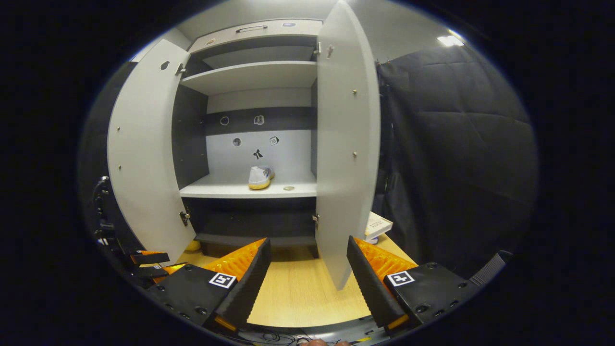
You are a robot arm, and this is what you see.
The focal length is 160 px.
| far object pixel <434, 205> vs pixel <194, 240> | pixel <434, 205> |
| viewer distance to pixel <328, 245> | 33.7 cm |
| nearer to lens (pixel <350, 218> / pixel <365, 165>) | pixel <365, 165> |
| more remote of pixel <270, 71> and pixel <425, 223> | pixel <425, 223> |
| straight-line distance pixel <270, 71> to pixel <434, 205> | 103.9 cm |
| 3D dist pixel <194, 240> to pixel <328, 245> | 46.9 cm |
